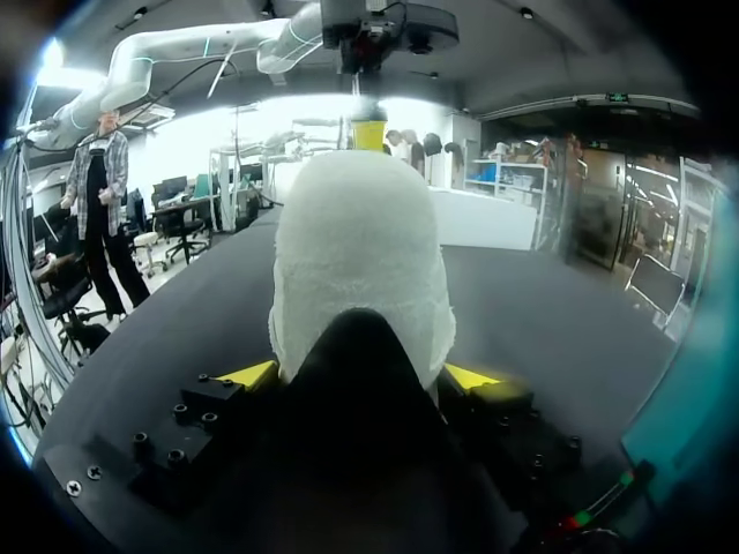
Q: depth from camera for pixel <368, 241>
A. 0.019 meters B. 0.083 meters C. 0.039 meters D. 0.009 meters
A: B
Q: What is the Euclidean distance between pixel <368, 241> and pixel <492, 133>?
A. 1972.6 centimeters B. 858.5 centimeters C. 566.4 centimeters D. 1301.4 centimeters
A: C
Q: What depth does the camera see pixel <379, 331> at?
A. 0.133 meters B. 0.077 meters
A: B
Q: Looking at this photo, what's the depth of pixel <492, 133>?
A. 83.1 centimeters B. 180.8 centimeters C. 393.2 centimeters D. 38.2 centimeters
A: C
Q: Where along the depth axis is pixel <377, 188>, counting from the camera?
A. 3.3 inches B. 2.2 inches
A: A
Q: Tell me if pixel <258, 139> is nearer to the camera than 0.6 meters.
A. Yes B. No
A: B
